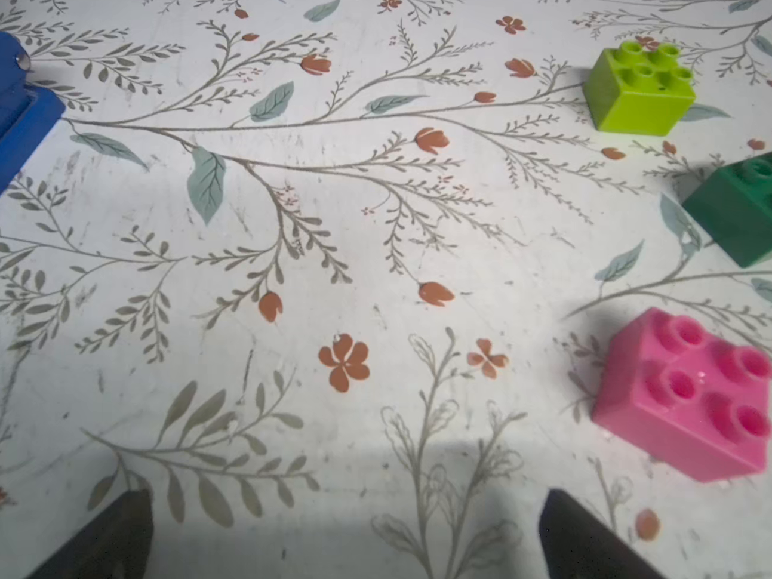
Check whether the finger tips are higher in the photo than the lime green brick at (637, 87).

no

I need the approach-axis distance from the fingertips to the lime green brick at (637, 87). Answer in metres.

~0.125m

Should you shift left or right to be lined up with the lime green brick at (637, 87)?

right

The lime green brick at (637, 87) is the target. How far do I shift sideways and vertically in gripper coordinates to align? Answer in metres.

right 0.127m, up 0.081m

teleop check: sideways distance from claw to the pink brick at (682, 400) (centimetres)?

right 8.5cm

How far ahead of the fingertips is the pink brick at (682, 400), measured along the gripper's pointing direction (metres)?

~0.014m

